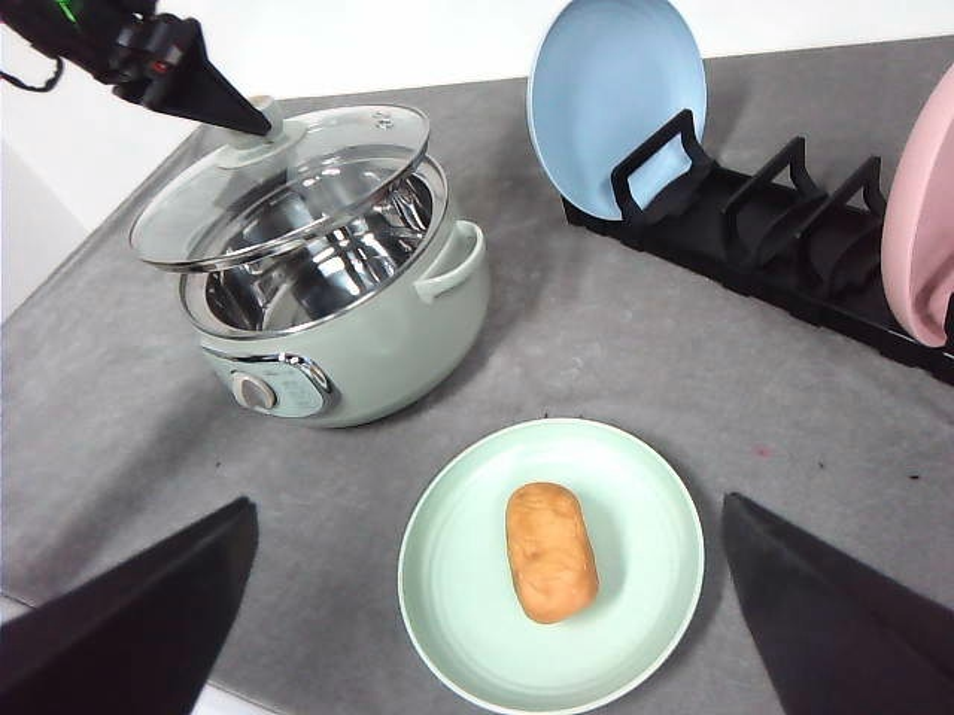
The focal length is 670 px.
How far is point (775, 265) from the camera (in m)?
0.549
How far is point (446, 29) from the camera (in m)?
0.898
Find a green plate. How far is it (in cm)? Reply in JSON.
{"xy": [632, 475], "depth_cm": 47.1}
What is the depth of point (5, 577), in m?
0.590
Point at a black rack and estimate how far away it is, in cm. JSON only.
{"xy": [777, 245], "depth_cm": 55.2}
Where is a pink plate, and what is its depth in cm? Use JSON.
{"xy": [920, 210], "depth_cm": 35.9}
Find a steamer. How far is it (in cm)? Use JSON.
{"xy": [352, 319], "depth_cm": 48.1}
